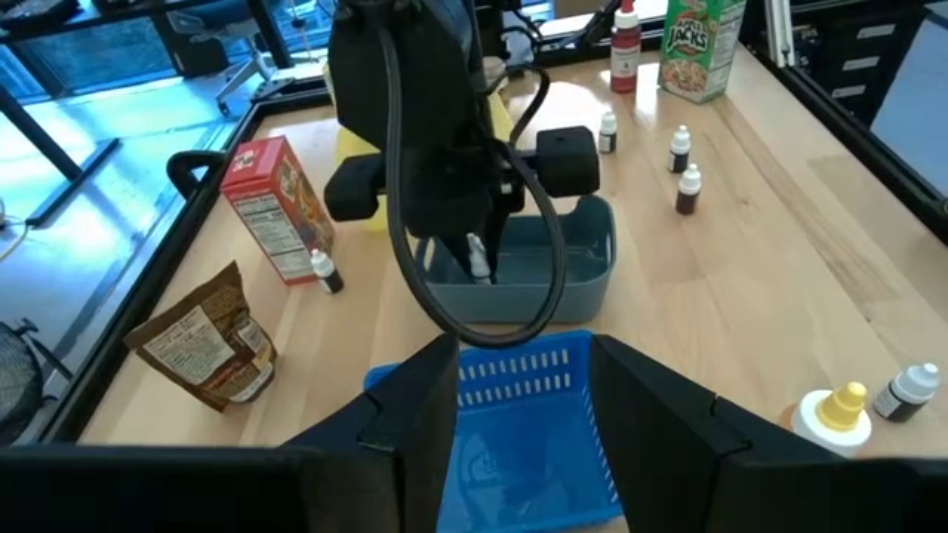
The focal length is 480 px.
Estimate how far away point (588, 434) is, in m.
0.319
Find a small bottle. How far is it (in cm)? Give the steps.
Location: (323, 267)
Edges: (315, 249), (336, 293)
Apparent size = √((336 − 315)² + (293 − 249)²) = 49 px
Actual size ≈ 4.7 cm
Depth = focal length × actual size / apparent size = 480 × 4.7 / 49 = 46.0 cm
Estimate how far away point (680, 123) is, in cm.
55.2
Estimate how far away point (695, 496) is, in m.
0.063
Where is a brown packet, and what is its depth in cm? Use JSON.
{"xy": [202, 342], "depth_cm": 33.8}
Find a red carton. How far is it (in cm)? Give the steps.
Location: (268, 193)
Edges: (242, 144), (316, 277)
Apparent size = √((316 − 242)² + (277 − 144)²) = 152 px
Actual size ≈ 13.6 cm
Depth = focal length × actual size / apparent size = 480 × 13.6 / 152 = 42.9 cm
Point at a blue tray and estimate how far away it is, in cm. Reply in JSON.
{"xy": [528, 481], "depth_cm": 30.6}
